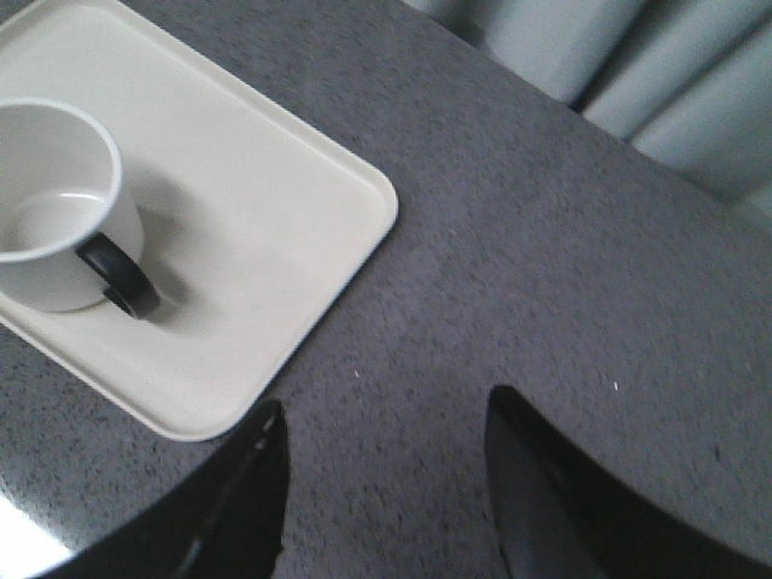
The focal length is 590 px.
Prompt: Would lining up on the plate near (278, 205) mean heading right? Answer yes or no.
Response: no

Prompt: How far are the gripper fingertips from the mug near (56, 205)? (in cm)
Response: 34.5 cm

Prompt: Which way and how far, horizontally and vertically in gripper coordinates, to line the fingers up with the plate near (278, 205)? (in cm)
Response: left by 7.6 cm / down by 2.6 cm

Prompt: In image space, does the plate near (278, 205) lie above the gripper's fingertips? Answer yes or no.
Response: yes

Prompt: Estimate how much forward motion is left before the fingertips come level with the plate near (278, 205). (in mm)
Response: 297 mm

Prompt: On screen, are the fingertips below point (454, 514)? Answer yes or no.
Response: no

